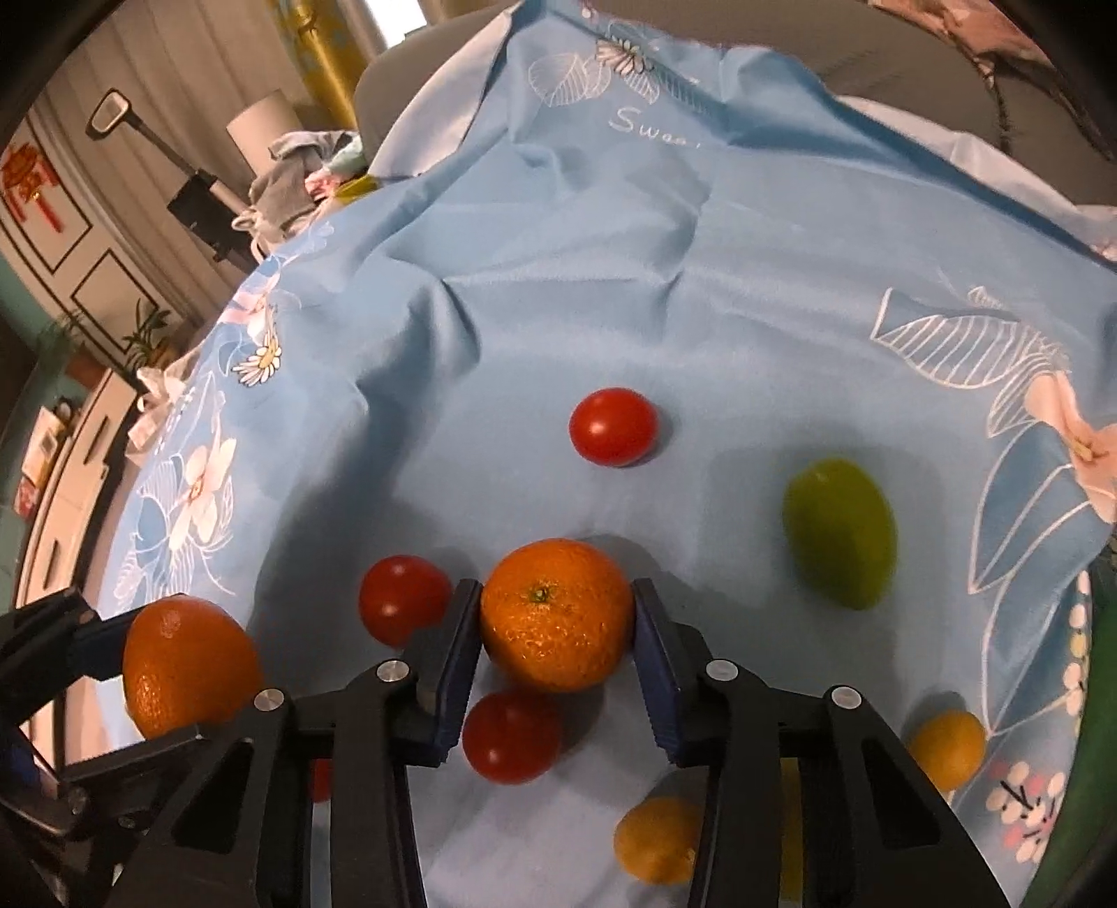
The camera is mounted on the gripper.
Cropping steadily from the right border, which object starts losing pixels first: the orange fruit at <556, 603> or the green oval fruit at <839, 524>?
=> The green oval fruit.
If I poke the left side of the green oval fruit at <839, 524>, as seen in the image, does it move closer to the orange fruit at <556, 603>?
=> No.
